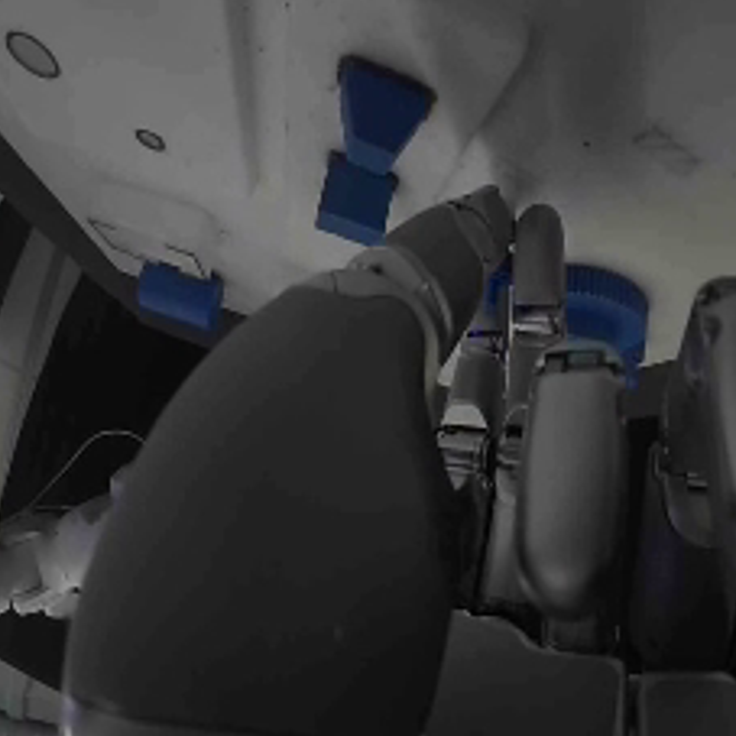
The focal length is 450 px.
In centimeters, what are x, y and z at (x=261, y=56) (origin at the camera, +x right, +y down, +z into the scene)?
(-3.2, -7.1, 11.4)

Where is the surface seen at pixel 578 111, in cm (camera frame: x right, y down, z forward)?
(5.4, -5.3, 9.9)

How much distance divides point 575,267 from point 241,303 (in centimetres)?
28.5

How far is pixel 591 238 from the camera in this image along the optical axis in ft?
0.47

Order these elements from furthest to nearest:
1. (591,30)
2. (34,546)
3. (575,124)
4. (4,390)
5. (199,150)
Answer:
(4,390)
(34,546)
(199,150)
(575,124)
(591,30)

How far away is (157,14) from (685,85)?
132 mm

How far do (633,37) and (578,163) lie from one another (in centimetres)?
4.2

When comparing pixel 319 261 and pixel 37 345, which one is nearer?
pixel 319 261

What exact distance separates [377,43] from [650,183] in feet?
0.28

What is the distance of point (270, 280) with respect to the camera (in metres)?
0.29

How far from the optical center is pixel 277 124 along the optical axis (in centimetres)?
14.2

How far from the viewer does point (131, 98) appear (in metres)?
0.13

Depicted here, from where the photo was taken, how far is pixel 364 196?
13.3 cm

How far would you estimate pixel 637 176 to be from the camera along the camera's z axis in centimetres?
11.0

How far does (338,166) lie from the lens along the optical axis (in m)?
0.13

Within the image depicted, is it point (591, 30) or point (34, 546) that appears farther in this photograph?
point (34, 546)

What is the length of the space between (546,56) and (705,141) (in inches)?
1.87

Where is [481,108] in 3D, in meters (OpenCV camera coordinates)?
(0.027, -0.051, 0.098)

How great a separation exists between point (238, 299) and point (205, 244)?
0.442ft

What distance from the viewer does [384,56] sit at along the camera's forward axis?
0.304ft

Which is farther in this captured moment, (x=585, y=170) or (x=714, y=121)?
(x=585, y=170)

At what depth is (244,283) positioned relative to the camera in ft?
1.05

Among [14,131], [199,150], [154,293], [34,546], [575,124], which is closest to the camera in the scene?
[575,124]
